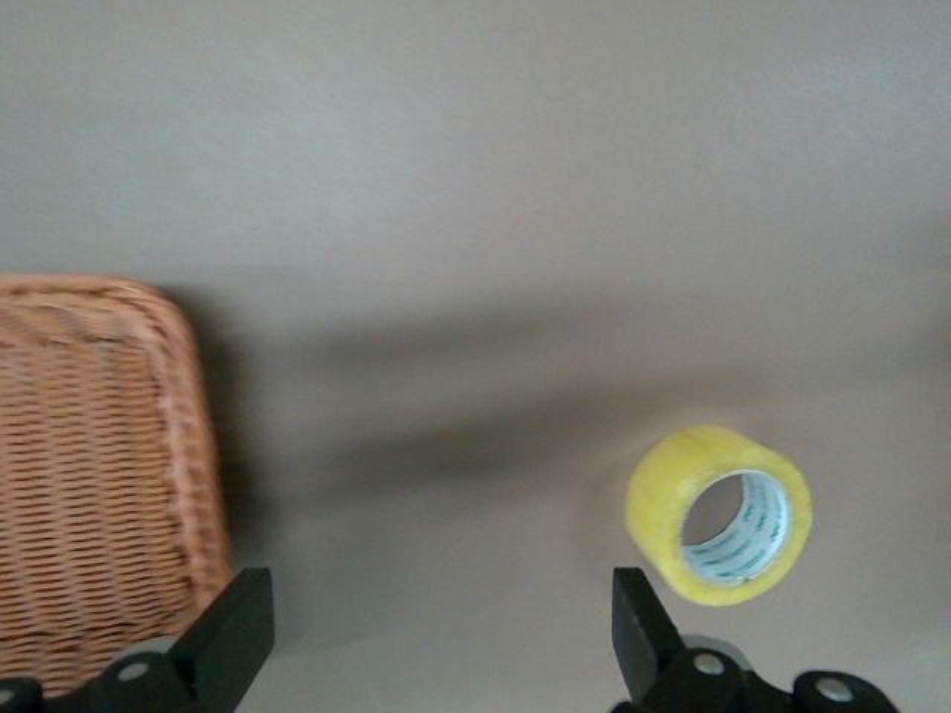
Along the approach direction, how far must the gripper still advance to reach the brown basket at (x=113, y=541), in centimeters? Approximately 16.1 cm.
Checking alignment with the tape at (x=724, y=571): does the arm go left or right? I'm going with right.
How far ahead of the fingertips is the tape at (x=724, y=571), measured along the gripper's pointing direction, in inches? Close to 8.4 in.
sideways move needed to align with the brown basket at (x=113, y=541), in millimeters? About 202 mm to the left, I think.
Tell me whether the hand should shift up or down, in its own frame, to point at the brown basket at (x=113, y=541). Move down.
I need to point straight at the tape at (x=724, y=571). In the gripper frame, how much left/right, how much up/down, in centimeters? Move the gripper 17.4 cm to the right and 9.6 cm down.
